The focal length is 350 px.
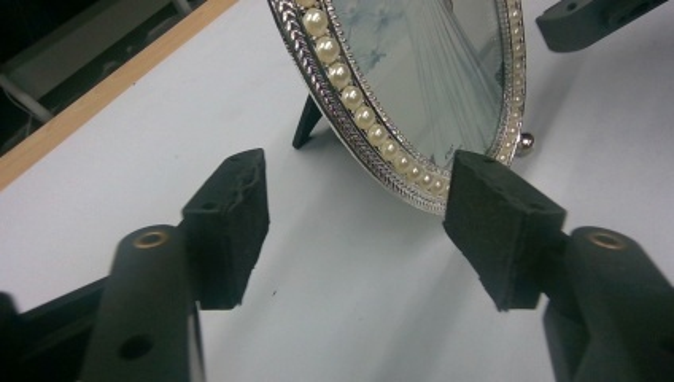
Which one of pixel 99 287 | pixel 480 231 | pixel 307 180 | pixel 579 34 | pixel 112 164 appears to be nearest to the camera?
pixel 99 287

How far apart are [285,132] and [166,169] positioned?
9.0 cm

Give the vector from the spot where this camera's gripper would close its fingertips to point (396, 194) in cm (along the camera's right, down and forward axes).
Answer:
(1.3, -0.5, 2.2)

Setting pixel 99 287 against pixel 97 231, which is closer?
pixel 99 287

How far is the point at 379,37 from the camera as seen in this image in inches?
5.01

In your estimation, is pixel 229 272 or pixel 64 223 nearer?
pixel 229 272

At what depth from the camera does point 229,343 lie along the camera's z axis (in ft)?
0.53

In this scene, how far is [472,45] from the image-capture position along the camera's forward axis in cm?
15.1

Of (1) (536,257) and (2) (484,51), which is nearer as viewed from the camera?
(1) (536,257)

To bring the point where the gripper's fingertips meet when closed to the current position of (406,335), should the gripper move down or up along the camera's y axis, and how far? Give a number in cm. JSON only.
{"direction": "down", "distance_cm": 5.6}

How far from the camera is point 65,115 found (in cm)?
36.3

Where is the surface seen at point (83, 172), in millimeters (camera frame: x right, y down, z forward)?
(-197, -14, 267)

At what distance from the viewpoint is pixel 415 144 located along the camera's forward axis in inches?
5.37

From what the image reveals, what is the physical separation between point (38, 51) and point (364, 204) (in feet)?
5.42

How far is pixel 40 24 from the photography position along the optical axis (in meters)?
1.34

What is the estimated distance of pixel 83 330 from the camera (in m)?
0.06

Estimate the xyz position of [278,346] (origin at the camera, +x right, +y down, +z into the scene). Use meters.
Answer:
(-0.026, 0.071, 0.157)

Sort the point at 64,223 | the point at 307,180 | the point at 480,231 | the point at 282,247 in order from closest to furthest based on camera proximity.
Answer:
1. the point at 480,231
2. the point at 282,247
3. the point at 307,180
4. the point at 64,223

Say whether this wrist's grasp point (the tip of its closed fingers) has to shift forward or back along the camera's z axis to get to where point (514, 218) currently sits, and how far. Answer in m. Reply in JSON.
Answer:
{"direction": "back", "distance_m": 0.036}

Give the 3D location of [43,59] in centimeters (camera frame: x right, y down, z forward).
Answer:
(-110.1, -49.2, 128.9)

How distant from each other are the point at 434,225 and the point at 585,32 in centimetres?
10.4

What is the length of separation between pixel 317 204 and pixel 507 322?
11.0 cm

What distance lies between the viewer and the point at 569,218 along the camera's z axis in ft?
0.53

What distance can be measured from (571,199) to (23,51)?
1759 mm

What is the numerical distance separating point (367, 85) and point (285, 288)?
107 mm

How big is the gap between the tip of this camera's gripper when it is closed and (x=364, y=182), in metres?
0.09

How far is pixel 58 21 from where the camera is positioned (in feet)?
4.55
